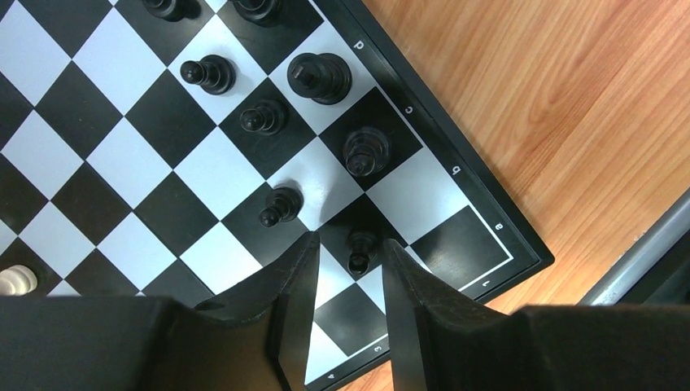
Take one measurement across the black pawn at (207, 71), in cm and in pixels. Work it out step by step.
Actual size ≈ 2.0 cm
Edge pixels: (187, 61), (233, 84)
Size in pixels = √((233 − 187)² + (84 − 61)²) = 51 px
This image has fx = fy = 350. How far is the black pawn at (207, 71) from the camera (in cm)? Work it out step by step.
Distance from the camera = focal length × actual size ÷ size in pixels = 350 × 2.0 ÷ 51 = 13.7 cm
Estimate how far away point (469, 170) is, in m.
0.146
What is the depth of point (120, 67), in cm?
15.1
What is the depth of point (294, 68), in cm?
10.6
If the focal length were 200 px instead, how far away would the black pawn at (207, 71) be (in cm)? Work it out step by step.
Distance from the camera = focal length × actual size ÷ size in pixels = 200 × 2.0 ÷ 51 = 7.8 cm
